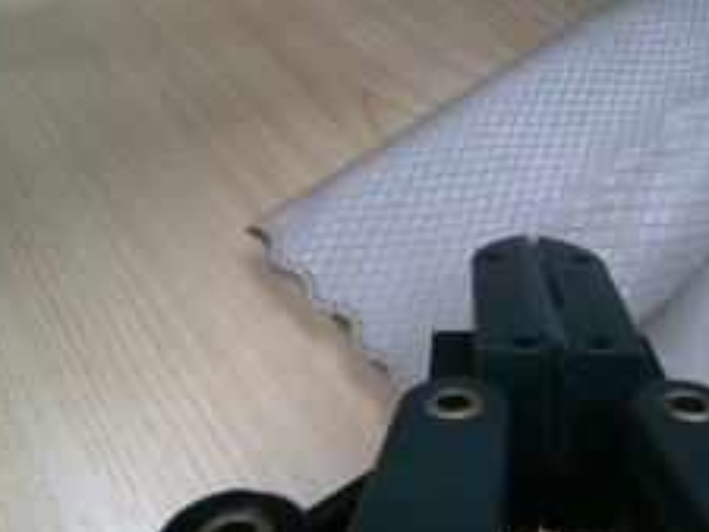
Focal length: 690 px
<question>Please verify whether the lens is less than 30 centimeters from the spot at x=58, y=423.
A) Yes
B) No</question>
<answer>A</answer>
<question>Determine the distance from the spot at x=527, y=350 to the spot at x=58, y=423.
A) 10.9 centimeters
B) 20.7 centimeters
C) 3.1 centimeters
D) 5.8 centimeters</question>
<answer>A</answer>
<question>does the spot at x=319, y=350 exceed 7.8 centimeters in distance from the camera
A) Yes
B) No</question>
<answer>A</answer>
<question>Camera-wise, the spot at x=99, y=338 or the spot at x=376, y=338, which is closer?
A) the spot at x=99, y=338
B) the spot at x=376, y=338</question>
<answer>B</answer>
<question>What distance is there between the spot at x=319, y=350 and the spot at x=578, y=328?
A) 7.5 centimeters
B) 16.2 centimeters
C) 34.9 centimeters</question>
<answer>A</answer>
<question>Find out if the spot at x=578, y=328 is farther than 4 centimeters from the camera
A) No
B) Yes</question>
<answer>B</answer>
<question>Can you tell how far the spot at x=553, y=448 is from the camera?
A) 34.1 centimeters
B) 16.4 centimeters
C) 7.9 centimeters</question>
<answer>C</answer>
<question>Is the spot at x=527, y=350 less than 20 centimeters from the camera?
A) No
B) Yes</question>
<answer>B</answer>
